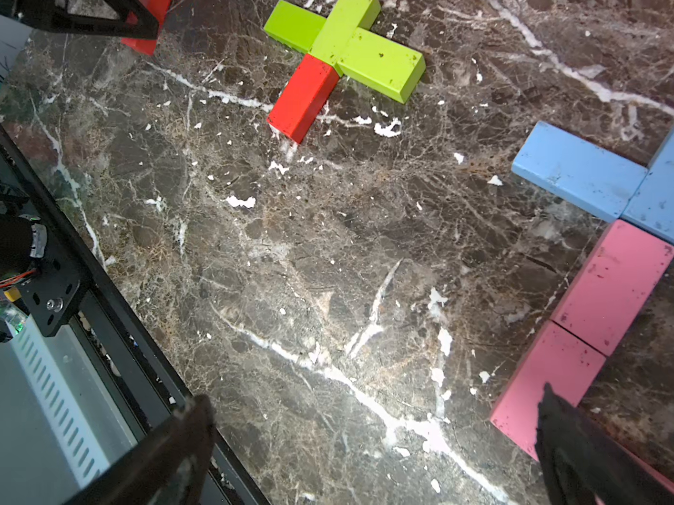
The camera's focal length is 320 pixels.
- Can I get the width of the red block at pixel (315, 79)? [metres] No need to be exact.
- Approx. 0.03 metres
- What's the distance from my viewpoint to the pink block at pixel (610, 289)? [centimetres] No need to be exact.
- Approx. 16 centimetres
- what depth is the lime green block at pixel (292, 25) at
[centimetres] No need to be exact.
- Approx. 27 centimetres
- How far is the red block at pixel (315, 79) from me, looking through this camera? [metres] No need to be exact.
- Approx. 0.25 metres
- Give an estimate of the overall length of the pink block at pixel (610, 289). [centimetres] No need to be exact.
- Approx. 6 centimetres
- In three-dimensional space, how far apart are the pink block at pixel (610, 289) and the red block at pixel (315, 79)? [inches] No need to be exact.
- Approx. 9 inches
